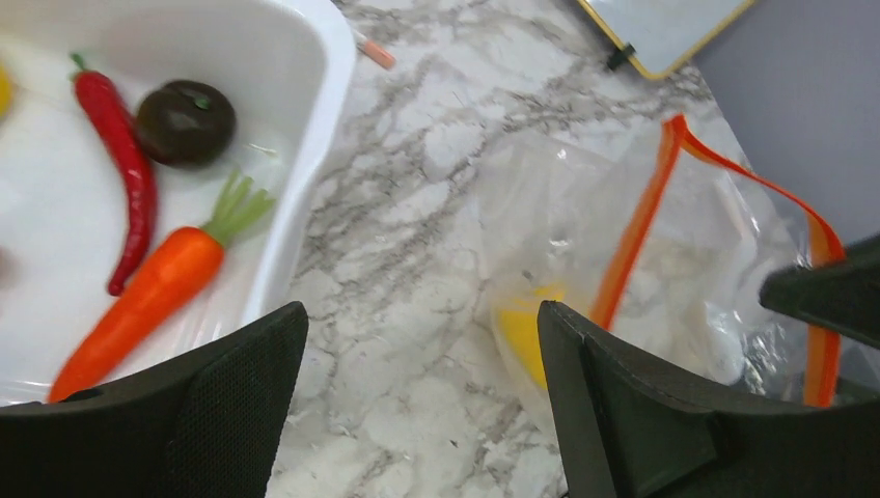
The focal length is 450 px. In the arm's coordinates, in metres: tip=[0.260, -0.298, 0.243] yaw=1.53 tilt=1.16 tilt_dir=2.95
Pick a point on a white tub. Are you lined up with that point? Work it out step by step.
White tub: at (267, 49)
Going straight down, the gripper lands at: (335, 346)
Gap right in the picture ≈ -0.066 m
Gap up in the picture ≈ 0.174 m
Picture right, in the arm's axes = (cos(yaw), sin(yaw)) = (cos(1.53), sin(1.53)) = (0.041, 0.999)
Picture up, in the arm's axes = (-sin(yaw), cos(yaw)) = (-0.999, 0.041)
Move = gap right × picture right + gap up × picture up = -0.066 × (0.041, 0.999) + 0.174 × (-0.999, 0.041) = (-0.177, -0.059) m
Goal = tip + move = (0.260, -0.298) + (-0.177, -0.059) = (0.083, -0.357) m
Length of the move = √((-0.177)² + (-0.059)²) = 0.187 m
Lined up (within 0.02 m)? 0.187 ≥ 0.02, so no
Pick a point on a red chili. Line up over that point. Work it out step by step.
Red chili: at (99, 98)
Going straight down, the gripper lands at: (335, 346)
Gap right in the picture ≈ -0.178 m
Gap up in the picture ≈ 0.167 m
Picture right, in the arm's axes = (cos(yaw), sin(yaw)) = (cos(1.53), sin(1.53)) = (0.041, 0.999)
Picture up, in the arm's axes = (-sin(yaw), cos(yaw)) = (-0.999, 0.041)
Move = gap right × picture right + gap up × picture up = -0.178 × (0.041, 0.999) + 0.167 × (-0.999, 0.041) = (-0.174, -0.171) m
Goal = tip + move = (0.260, -0.298) + (-0.174, -0.171) = (0.086, -0.469) m
Length of the move = √((-0.174)² + (-0.171)²) = 0.244 m
Lined up before moving (within 0.02 m)? 0.244 ≥ 0.02, so no
